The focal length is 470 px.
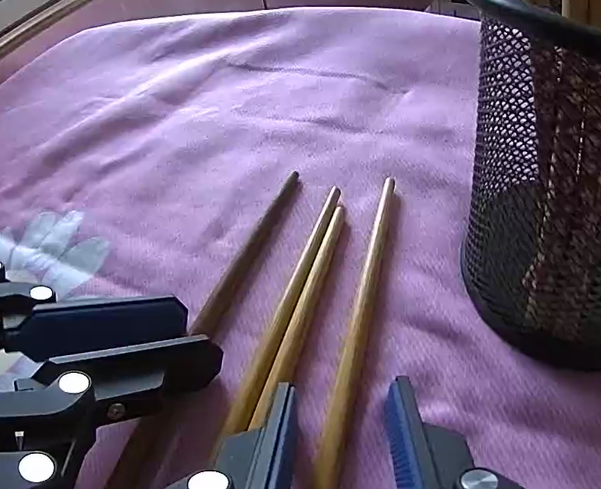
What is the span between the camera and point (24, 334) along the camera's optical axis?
115mm

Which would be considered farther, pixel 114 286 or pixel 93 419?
pixel 114 286

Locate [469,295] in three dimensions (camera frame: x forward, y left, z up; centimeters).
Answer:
(14.0, -5.3, -1.6)

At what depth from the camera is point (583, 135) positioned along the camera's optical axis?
7.4 cm

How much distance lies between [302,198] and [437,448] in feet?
0.388

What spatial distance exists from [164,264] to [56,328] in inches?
2.31

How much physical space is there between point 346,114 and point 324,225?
0.078 m

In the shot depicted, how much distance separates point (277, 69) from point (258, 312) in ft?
0.564

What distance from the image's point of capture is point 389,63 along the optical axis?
0.808 feet

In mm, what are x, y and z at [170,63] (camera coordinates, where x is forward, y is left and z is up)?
(312, 95, 131)

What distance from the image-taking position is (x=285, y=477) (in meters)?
0.091

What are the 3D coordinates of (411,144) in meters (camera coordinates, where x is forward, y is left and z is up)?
(0.196, -0.047, 0.044)

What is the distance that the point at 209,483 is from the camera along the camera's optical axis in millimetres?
76

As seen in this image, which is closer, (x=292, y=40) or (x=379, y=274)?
(x=379, y=274)

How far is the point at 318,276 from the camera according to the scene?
15.2 centimetres

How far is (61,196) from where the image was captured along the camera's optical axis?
0.742ft

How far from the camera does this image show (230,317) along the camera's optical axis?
0.499ft

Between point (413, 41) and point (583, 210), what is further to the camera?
point (413, 41)

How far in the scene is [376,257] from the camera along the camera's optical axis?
0.502ft

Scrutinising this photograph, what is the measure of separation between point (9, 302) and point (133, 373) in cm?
4.5

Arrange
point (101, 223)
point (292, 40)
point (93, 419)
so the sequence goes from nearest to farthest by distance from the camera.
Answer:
point (93, 419) < point (101, 223) < point (292, 40)

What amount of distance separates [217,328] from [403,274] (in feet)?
0.208

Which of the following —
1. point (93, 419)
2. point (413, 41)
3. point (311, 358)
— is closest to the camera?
point (93, 419)
